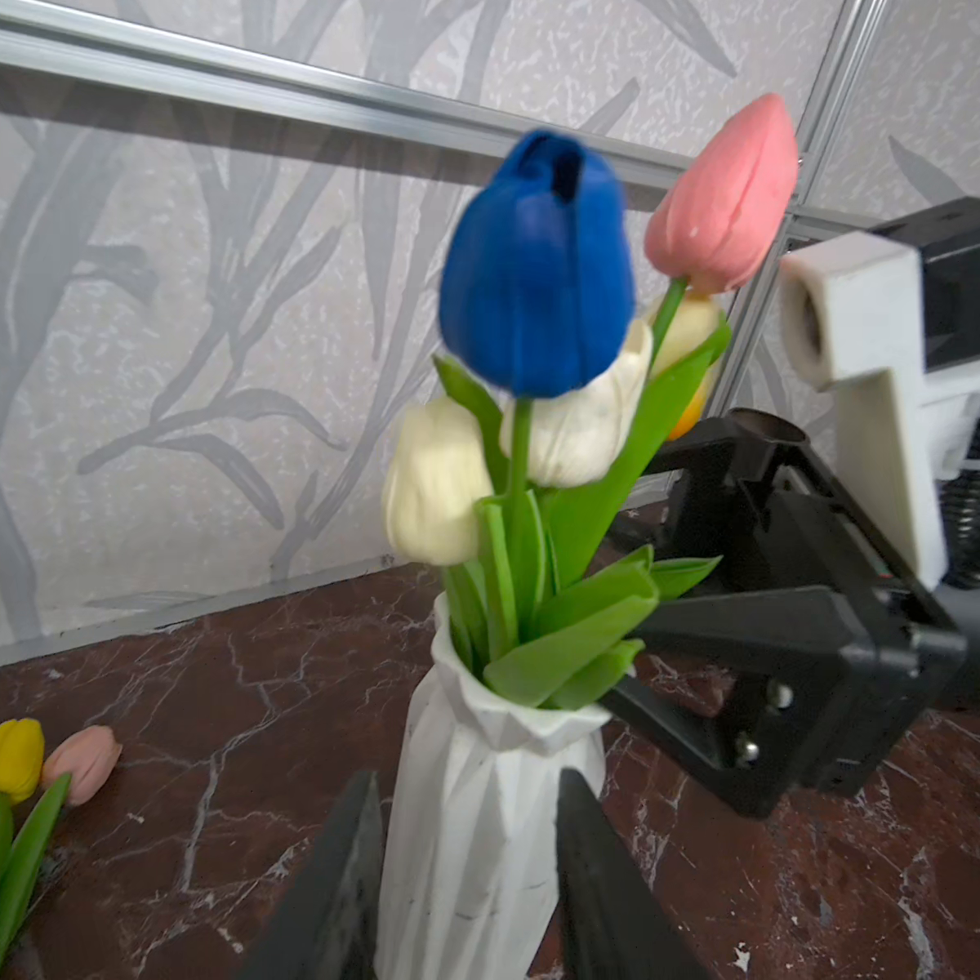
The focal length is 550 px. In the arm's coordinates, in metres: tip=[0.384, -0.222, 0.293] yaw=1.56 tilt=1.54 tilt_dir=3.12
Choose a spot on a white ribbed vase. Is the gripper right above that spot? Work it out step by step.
White ribbed vase: pixel (468, 900)
Going straight down, the gripper lands: below the image
Gap right in the image ≈ 0.021 m
Gap up in the image ≈ 0.053 m
Image right, in the arm's axes = (cos(yaw), sin(yaw)) = (cos(1.56), sin(1.56)) = (0.011, 1.000)
Image up, in the arm's axes = (-sin(yaw), cos(yaw)) = (-1.000, 0.011)
Move = gap right × image right + gap up × image up = 0.021 × (0.011, 1.000) + 0.053 × (-1.000, 0.011) = (-0.053, 0.022) m
Target = tip + move = (0.384, -0.222) + (-0.053, 0.022) = (0.331, -0.200) m
Length of the move = √((-0.053)² + 0.022²) = 0.057 m
Lined up (within 0.02 m)? 0.057 ≥ 0.02, so no
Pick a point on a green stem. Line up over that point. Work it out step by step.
Green stem: pixel (680, 283)
Going straight down, the gripper lands: below the image
Gap right in the image ≈ 0.051 m
Gap up in the image ≈ 0.103 m
Image right, in the arm's axes = (cos(yaw), sin(yaw)) = (cos(1.56), sin(1.56)) = (0.011, 1.000)
Image up, in the arm's axes = (-sin(yaw), cos(yaw)) = (-1.000, 0.011)
Move = gap right × image right + gap up × image up = 0.051 × (0.011, 1.000) + 0.103 × (-1.000, 0.011) = (-0.102, 0.052) m
Target = tip + move = (0.384, -0.222) + (-0.102, 0.052) = (0.282, -0.170) m
Length of the move = √((-0.102)² + 0.052²) = 0.114 m
Lined up before moving (within 0.02 m)? 0.114 ≥ 0.02, so no
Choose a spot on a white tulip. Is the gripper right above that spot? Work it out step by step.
White tulip: pixel (435, 481)
Going straight down, the gripper lands: below the image
Gap right in the image ≈ -0.011 m
Gap up in the image ≈ 0.072 m
Image right, in the arm's axes = (cos(yaw), sin(yaw)) = (cos(1.56), sin(1.56)) = (0.011, 1.000)
Image up, in the arm's axes = (-sin(yaw), cos(yaw)) = (-1.000, 0.011)
Move = gap right × image right + gap up × image up = -0.011 × (0.011, 1.000) + 0.072 × (-1.000, 0.011) = (-0.072, -0.010) m
Target = tip + move = (0.384, -0.222) + (-0.072, -0.010) = (0.312, -0.232) m
Length of the move = √((-0.072)² + (-0.010)²) = 0.073 m
Lined up (within 0.02 m)? 0.073 ≥ 0.02, so no
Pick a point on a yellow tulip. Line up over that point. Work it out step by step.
Yellow tulip: pixel (6, 770)
Going straight down, the gripper lands: below the image
Gap right in the image ≈ -0.228 m
Gap up in the image ≈ 0.149 m
Image right, in the arm's axes = (cos(yaw), sin(yaw)) = (cos(1.56), sin(1.56)) = (0.011, 1.000)
Image up, in the arm's axes = (-sin(yaw), cos(yaw)) = (-1.000, 0.011)
Move = gap right × image right + gap up × image up = -0.228 × (0.011, 1.000) + 0.149 × (-1.000, 0.011) = (-0.152, -0.226) m
Target = tip + move = (0.384, -0.222) + (-0.152, -0.226) = (0.232, -0.448) m
Length of the move = √((-0.152)² + (-0.226)²) = 0.272 m
Lined up before moving (within 0.02 m)? 0.272 ≥ 0.02, so no
